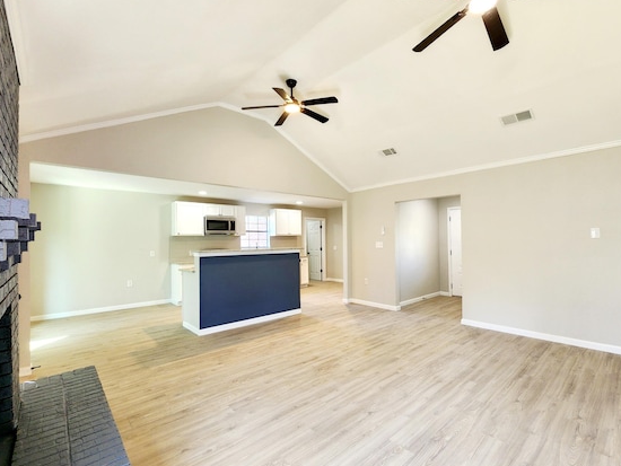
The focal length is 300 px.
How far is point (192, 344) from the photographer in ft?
13.1

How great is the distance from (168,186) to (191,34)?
398 cm

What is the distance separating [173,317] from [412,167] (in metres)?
4.92

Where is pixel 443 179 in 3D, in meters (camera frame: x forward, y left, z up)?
(4.84, -2.23, 0.88)

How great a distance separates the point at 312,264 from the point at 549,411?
7.88 metres

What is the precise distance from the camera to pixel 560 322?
3.63 metres

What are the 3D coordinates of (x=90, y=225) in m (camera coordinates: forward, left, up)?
(5.90, 4.11, 0.14)

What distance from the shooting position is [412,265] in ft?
20.2

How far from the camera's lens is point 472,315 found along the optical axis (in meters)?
4.46

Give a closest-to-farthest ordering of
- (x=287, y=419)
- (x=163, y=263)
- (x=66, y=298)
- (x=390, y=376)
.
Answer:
(x=287, y=419), (x=390, y=376), (x=66, y=298), (x=163, y=263)

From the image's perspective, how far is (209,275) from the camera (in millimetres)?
4383

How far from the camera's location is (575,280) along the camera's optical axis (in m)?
3.53

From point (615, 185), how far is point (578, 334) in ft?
6.10

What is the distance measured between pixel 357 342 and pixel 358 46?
3.45 meters

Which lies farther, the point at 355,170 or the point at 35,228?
the point at 355,170

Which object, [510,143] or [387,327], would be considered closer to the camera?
[510,143]

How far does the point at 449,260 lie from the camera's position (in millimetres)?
6764

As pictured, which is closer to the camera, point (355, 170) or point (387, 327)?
point (387, 327)

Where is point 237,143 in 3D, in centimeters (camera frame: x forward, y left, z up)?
(463, 108, 135)

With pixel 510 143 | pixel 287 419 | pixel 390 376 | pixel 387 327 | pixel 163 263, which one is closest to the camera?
pixel 287 419

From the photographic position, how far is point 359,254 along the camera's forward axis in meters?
6.27

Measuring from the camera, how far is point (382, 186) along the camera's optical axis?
5807mm

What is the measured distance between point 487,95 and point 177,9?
312cm
